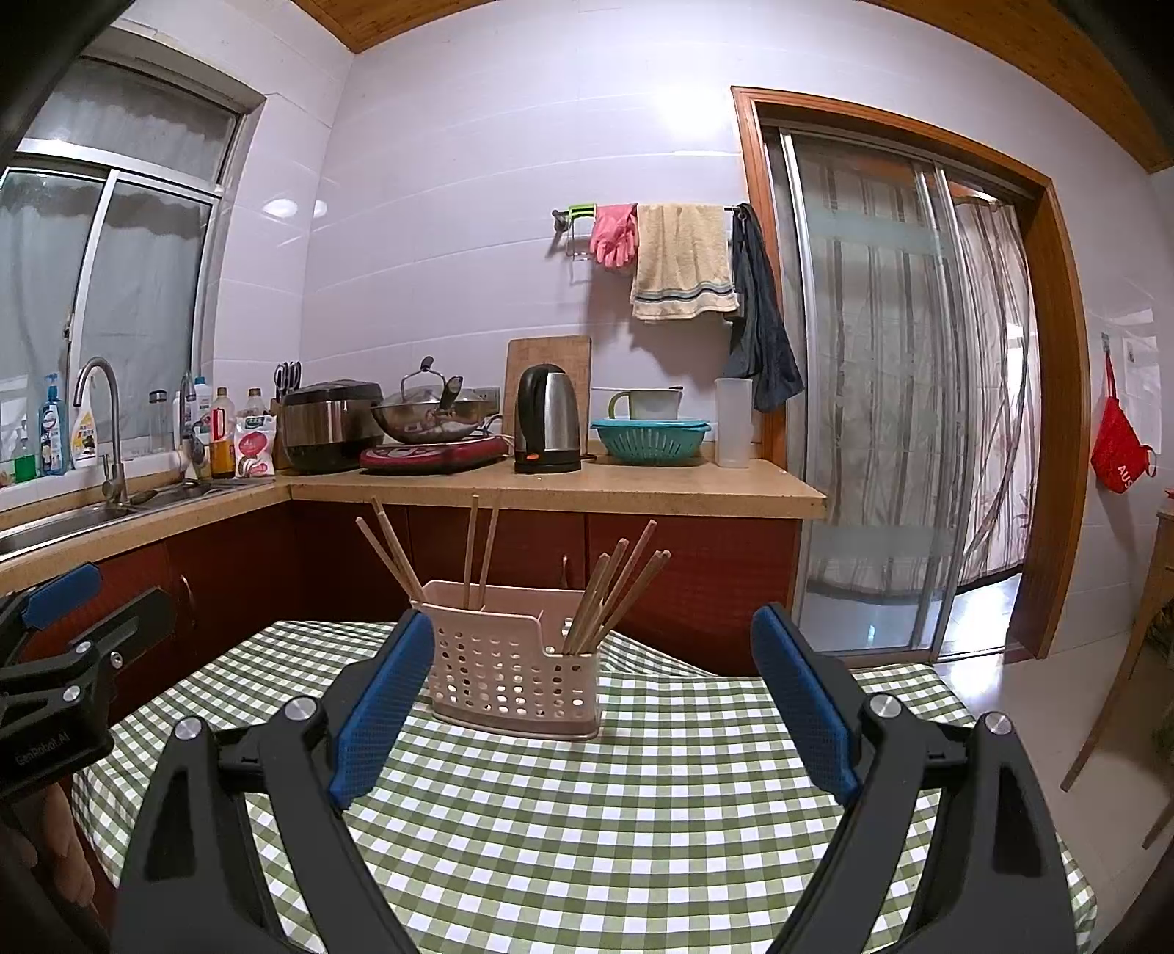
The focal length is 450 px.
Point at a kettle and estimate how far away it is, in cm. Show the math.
Pixel: (544, 412)
Opposite edges: (515, 418), (578, 418)
Size in the image = 578 - 515 = 63 px
Actual size ~ 13.9 cm
Depth = focal length * actual size / size in the image = 450 * 13.9 / 63 = 99.3 cm
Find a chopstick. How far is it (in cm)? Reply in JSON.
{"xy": [413, 588], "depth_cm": 41.2}
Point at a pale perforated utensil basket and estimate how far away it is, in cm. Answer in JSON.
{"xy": [503, 674], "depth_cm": 40.4}
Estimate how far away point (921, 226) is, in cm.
117.3
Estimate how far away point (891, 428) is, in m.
1.374
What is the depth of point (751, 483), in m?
0.821
